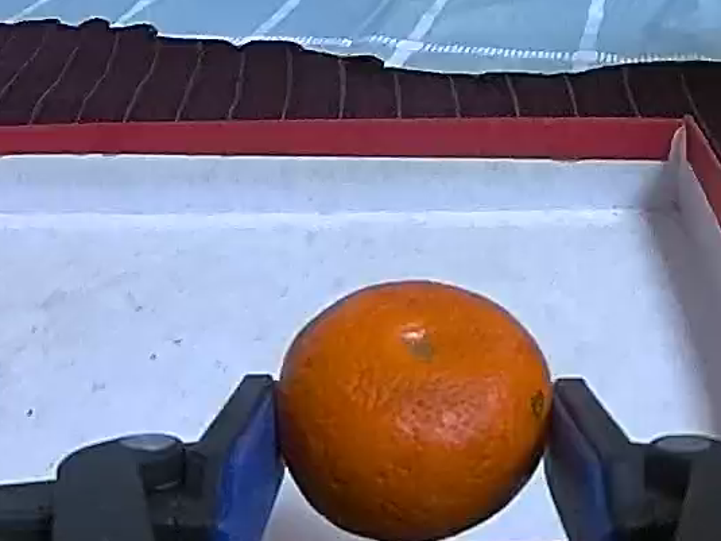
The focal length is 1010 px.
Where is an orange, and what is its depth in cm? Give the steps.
Location: (411, 390)
Endpoints: (278, 411), (547, 411)
Apparent size = 547 − 278 = 269 px
Physical size ≈ 3.6 cm
Depth = focal length × physical size / apparent size = 1010 × 3.6 / 269 = 13.5 cm
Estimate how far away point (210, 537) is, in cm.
9.2
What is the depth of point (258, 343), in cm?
28.6
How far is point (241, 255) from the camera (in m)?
0.329
